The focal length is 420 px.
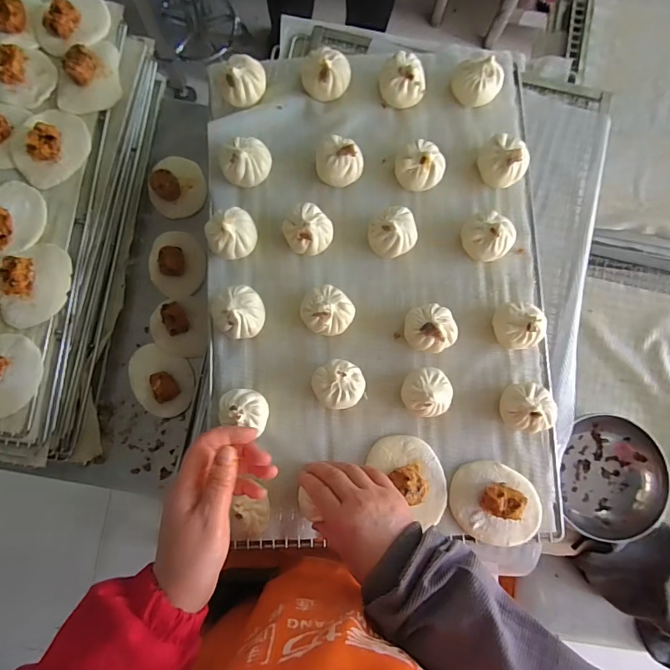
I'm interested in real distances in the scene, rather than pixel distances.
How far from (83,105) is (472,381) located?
60.9cm

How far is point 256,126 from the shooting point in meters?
0.532

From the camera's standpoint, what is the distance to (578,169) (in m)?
0.563

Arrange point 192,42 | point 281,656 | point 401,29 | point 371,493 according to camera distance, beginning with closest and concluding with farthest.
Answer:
1. point 281,656
2. point 371,493
3. point 192,42
4. point 401,29

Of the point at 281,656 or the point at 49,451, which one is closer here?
the point at 281,656

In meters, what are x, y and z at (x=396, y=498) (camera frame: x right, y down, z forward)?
(0.058, 0.158, 0.390)

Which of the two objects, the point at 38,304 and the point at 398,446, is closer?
the point at 398,446

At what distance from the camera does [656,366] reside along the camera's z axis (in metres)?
0.578

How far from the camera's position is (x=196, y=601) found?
0.279 meters

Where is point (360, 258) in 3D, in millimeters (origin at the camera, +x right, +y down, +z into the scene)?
(30, -88, 513)

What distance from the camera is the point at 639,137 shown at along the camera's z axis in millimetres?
656

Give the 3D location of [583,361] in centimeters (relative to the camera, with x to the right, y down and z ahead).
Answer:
(33.3, 4.0, 57.4)

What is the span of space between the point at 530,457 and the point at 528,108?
0.444 meters

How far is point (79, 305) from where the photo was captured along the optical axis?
1.807ft

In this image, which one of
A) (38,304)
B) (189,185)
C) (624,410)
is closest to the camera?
(38,304)

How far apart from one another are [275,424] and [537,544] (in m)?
0.323

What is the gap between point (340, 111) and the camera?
54.7 centimetres

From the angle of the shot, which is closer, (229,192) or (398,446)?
(398,446)

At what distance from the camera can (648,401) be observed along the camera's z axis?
0.570 m

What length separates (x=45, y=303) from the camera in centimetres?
51.4

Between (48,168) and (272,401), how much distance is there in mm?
423

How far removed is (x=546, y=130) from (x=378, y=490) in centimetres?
50.4

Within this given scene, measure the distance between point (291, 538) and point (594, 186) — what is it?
22.31 inches
